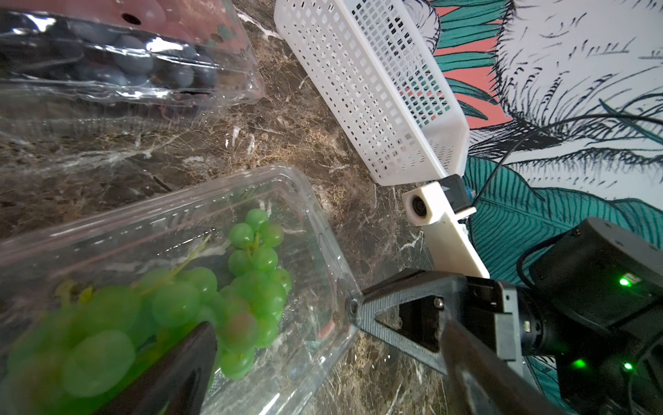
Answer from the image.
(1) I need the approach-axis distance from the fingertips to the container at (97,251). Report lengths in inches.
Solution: 1.9 in.
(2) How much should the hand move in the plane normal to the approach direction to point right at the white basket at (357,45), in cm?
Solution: 3.5 cm right / 11.5 cm up.
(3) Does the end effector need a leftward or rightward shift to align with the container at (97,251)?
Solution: Left.
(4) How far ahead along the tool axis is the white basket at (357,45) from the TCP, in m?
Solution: 0.231 m.
